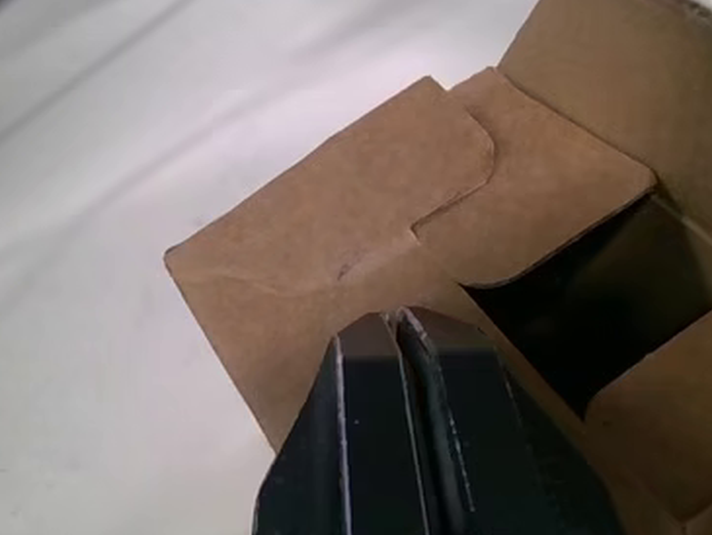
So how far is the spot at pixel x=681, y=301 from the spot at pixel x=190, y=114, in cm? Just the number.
17.1

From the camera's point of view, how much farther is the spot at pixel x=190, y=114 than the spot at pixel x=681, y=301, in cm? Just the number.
12.7

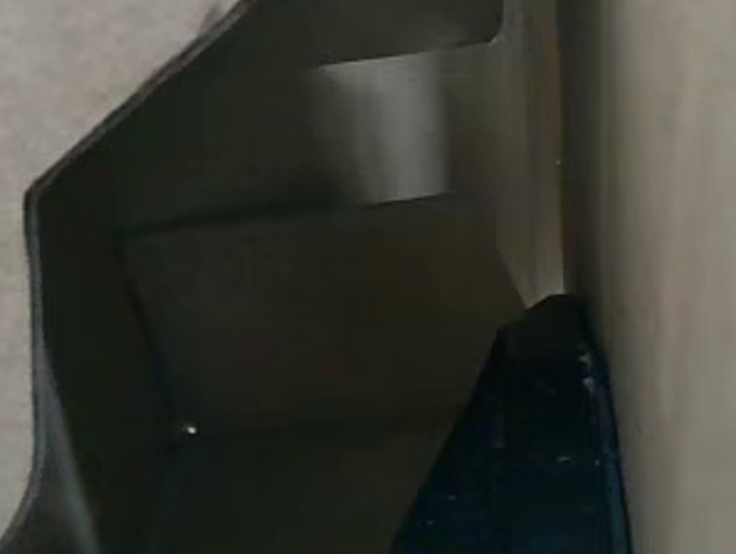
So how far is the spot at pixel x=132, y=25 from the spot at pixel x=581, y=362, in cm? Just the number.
4.2

